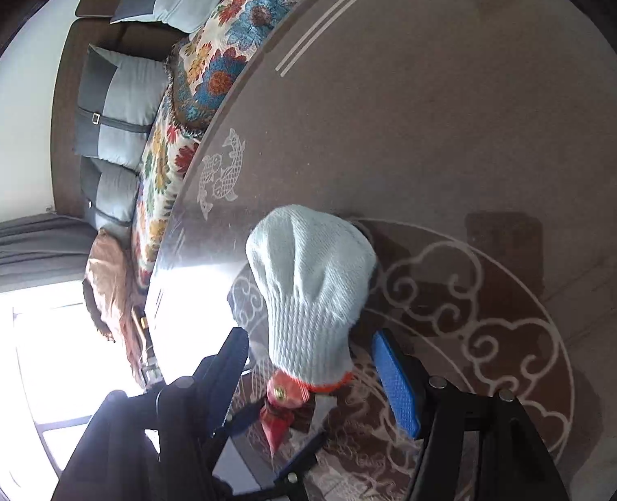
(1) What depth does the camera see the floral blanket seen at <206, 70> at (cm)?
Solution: 43.5
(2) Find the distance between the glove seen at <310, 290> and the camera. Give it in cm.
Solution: 12.0
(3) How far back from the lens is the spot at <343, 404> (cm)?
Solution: 15.5
